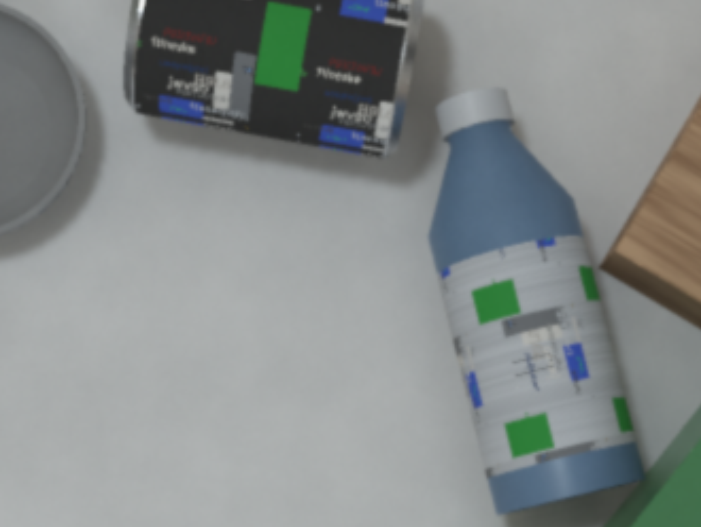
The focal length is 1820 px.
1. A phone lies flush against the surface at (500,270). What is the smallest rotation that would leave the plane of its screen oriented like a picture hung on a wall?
71°
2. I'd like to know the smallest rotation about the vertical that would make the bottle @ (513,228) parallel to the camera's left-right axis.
77°
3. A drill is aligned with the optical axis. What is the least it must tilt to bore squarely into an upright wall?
80°
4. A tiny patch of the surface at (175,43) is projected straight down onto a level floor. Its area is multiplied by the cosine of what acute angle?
27°
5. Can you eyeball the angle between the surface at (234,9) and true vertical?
89°
